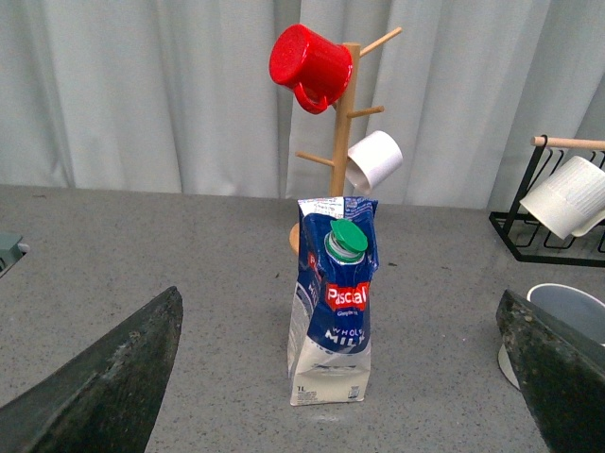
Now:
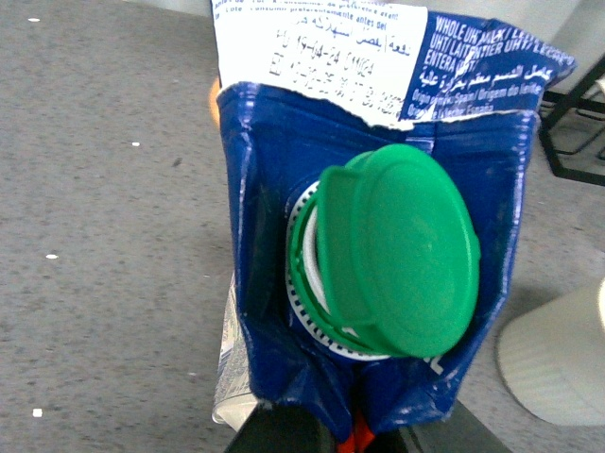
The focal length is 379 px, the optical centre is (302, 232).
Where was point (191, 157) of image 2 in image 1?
[284, 272]
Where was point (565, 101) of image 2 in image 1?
[509, 216]
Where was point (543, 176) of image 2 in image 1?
[511, 262]
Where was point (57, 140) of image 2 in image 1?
[209, 269]
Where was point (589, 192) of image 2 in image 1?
[546, 269]
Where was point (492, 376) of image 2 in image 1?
[494, 377]
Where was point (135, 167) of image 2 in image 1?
[254, 280]
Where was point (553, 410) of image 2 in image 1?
hidden
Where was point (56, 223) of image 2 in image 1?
[218, 310]
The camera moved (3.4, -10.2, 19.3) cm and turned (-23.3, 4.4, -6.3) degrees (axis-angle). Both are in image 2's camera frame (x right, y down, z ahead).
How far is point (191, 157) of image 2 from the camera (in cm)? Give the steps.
Match in image 1: (284, 272)
Lens distortion: small
With the camera's turn undone = (284, 272) rotated by (23.3, -4.4, 6.3) degrees = (257, 110)
Parallax in x = 257 - 191 = 66 px
Pixels from centre = 257 - 302 = -45 px
Depth = (focal length × move right - pixels from centre × move ahead) / parallax = (379 × 3.4 - (-45) × 19.3) / 66 = (1288.6 - (-868.5)) / 66 = 2157.1 / 66 = 32.7 cm
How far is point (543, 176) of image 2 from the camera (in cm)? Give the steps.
Match in image 1: (511, 262)
Lens distortion: small
With the camera's turn undone = (511, 262) rotated by (23.3, -4.4, 6.3) degrees = (486, 127)
Parallax in x = 486 - 543 = -57 px
Pixels from centre = 486 - 302 = 184 px
Depth = (focal length × move right - pixels from centre × move ahead) / parallax = (379 × 3.4 - 184 × 19.3) / (-57) = (1288.6 - 3551.2) / (-57) = -2262.6 / (-57) = 39.7 cm
